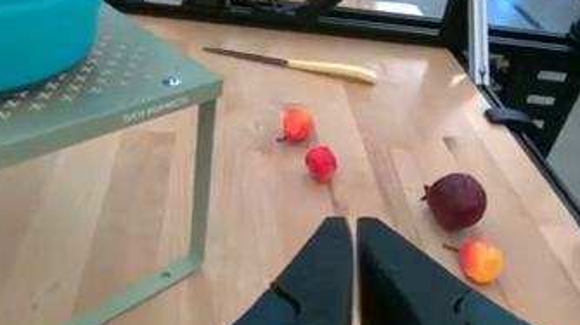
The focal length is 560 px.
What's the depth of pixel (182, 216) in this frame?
44.5 cm

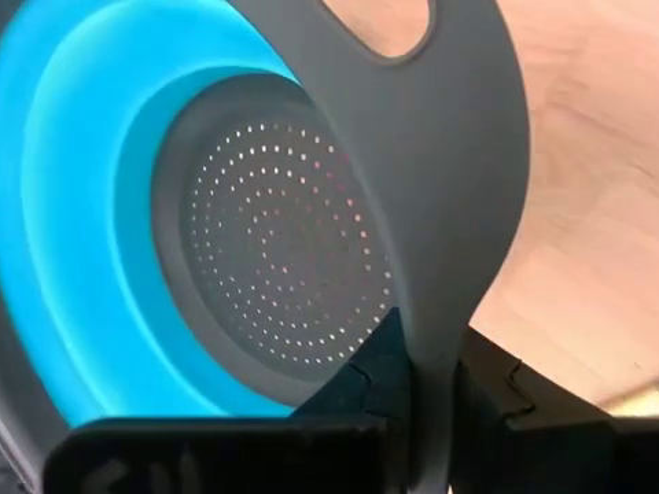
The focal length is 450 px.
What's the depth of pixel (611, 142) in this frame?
19.3 cm

